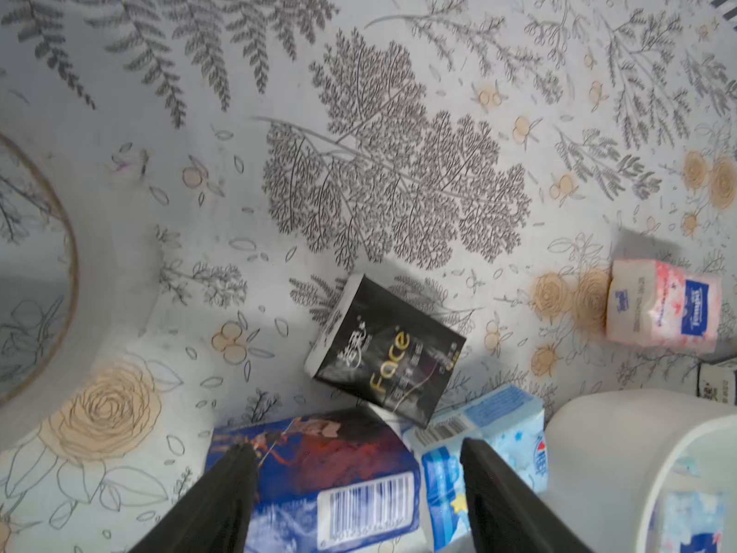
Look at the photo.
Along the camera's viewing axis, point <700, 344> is 21.6 cm out.
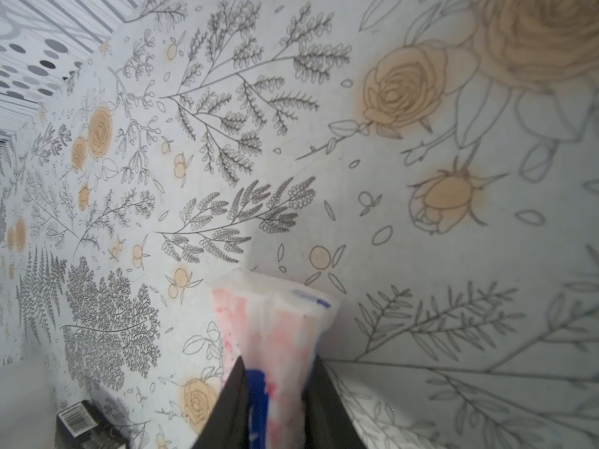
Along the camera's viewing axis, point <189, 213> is 13.8 cm out.
